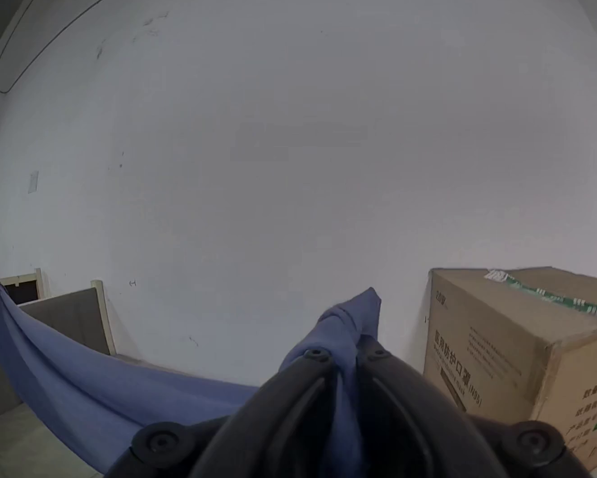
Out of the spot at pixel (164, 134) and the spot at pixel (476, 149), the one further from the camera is the spot at pixel (164, 134).
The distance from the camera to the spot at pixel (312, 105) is 33.8 in.
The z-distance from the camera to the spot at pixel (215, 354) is 38.9 in.
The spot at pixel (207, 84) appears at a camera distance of 37.2 in.
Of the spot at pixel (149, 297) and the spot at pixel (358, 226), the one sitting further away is the spot at pixel (149, 297).
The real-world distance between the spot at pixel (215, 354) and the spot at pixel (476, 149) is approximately 51.6 in.
